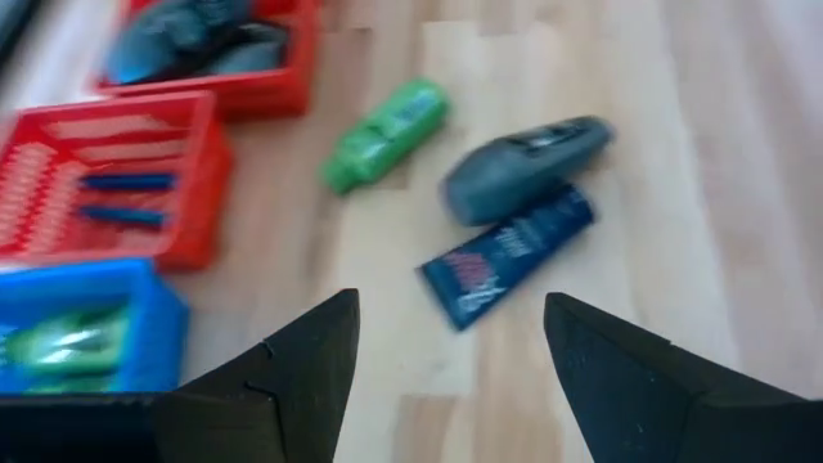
Trimming the picture strip by strip from its top, does the dark blue tube at column 508, row 252 survive longer than the green bottle at column 387, row 133? Answer: Yes.
From the camera's view, the space between the green bottle at column 387, row 133 and the grey bottle at column 527, row 160 lies on which side of the green bottle at column 387, row 133, right or left? Answer: Right.
Rotate the picture 90 degrees clockwise. Does the green bottle at column 387, row 133 end up above or below the grey bottle at column 527, row 160? Answer: Above.
